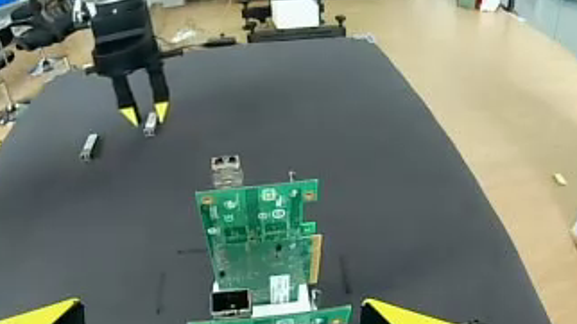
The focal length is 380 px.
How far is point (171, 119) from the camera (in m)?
0.540
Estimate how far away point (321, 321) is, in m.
0.139
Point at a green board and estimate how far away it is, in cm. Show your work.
Location: (257, 231)
Opposite edges: (211, 250), (310, 239)
Size in the image = √((310 - 211)² + (250 - 239)²) = 100 px
Actual size ≈ 6.0 cm
Distance = focal length × actual size / size in the image = 380 × 6.0 / 100 = 22.8 cm
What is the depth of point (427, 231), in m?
0.332
